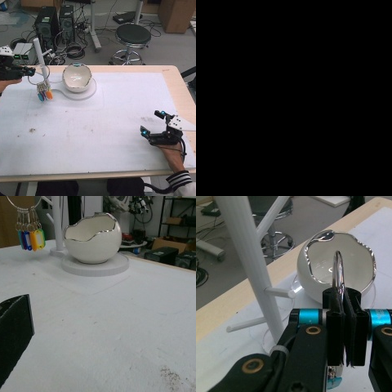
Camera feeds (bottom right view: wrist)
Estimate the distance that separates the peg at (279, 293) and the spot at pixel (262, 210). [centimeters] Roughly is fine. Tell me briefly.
~100 cm
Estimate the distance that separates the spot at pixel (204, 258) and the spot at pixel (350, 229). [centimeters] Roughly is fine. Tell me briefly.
~135 cm
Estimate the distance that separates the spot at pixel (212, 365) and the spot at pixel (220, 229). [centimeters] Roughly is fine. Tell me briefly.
~179 cm
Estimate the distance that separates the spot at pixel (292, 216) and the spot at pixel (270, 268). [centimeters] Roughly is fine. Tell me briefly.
~168 cm
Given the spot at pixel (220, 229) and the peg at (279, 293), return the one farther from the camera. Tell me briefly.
Probably the spot at pixel (220, 229).
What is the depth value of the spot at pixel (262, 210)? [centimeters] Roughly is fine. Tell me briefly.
The camera is 103 cm from the spot at pixel (262, 210).
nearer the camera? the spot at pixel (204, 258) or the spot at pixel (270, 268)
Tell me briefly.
The spot at pixel (270, 268) sits closer.
